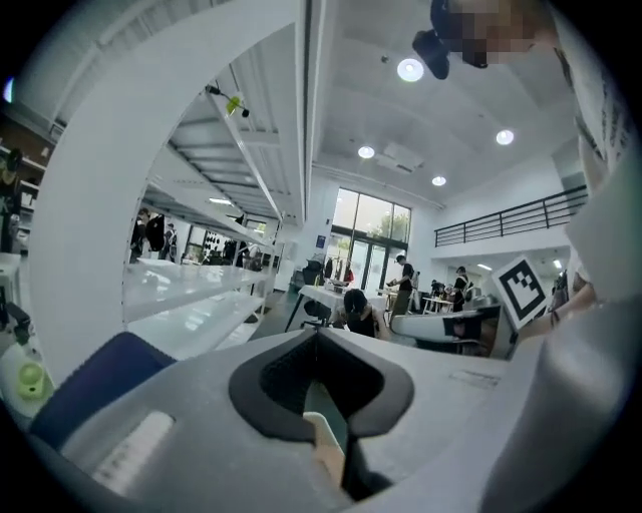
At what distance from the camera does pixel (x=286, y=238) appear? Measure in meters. 5.017 m
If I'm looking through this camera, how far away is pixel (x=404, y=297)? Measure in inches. 113.7 in
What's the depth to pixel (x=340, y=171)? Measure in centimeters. 501.2 cm
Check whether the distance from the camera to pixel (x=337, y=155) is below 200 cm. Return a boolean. false
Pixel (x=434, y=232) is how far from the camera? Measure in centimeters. 573.8 cm
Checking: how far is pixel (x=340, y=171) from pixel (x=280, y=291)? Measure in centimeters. 461.4 cm
